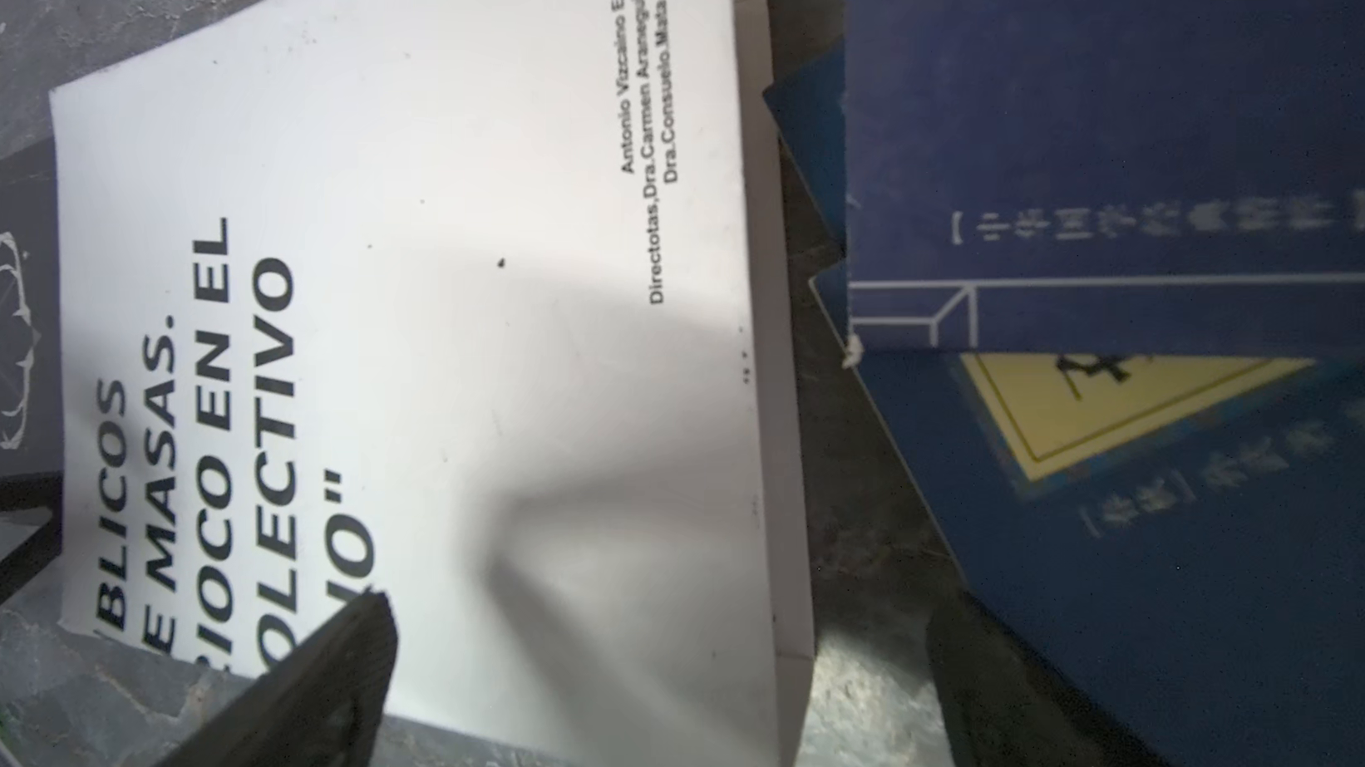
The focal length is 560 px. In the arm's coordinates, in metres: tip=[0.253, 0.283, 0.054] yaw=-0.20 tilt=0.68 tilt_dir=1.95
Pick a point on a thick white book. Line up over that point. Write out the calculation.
Thick white book: at (431, 373)
Spot straight below the gripper: (656, 621)
Gap right in the picture ~ -0.050 m
Gap up in the picture ~ 0.039 m
Picture right, in the arm's axes = (cos(yaw), sin(yaw)) = (cos(-0.20), sin(-0.20)) = (0.980, -0.199)
Picture up, in the arm's axes = (-sin(yaw), cos(yaw)) = (0.199, 0.980)
Move = gap right * picture right + gap up * picture up = -0.050 * (0.980, -0.199) + 0.039 * (0.199, 0.980) = (-0.041, 0.048) m
New position = tip + move = (0.253, 0.283) + (-0.041, 0.048) = (0.212, 0.331) m
Length of the move = sqrt((-0.041)**2 + 0.048**2) = 0.063 m
Lined up before the move (within 0.02 m)? 0.063 >= 0.02, so no
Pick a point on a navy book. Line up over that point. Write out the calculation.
Navy book: at (1146, 17)
Spot straight below the gripper: (656, 621)
Gap right in the picture ~ 0.073 m
Gap up in the picture ~ 0.087 m
Picture right, in the arm's axes = (cos(yaw), sin(yaw)) = (cos(-0.20), sin(-0.20)) = (0.980, -0.199)
Picture up, in the arm's axes = (-sin(yaw), cos(yaw)) = (0.199, 0.980)
Move = gap right * picture right + gap up * picture up = 0.073 * (0.980, -0.199) + 0.087 * (0.199, 0.980) = (0.089, 0.071) m
New position = tip + move = (0.253, 0.283) + (0.089, 0.071) = (0.342, 0.354) m
Length of the move = sqrt(0.089**2 + 0.071**2) = 0.114 m
Lined up before the move (within 0.02 m)? 0.114 >= 0.02, so no
